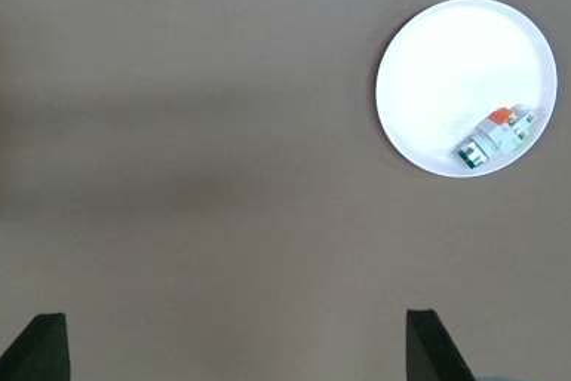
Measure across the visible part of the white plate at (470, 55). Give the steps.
Actual span ≈ 18.5 cm
Edges: (375, 88), (556, 88)
Apparent span = 556 − 375 = 181 px
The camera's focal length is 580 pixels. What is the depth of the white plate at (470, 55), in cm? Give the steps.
Distance from the camera = focal length × actual span / apparent span = 580 × 18.5 / 181 = 59.3 cm
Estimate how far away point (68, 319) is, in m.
0.653
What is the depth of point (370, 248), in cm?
63.4
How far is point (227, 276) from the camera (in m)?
0.642
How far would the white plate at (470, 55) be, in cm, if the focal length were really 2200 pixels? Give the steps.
Distance from the camera = focal length × actual span / apparent span = 2200 × 18.5 / 181 = 224.9 cm
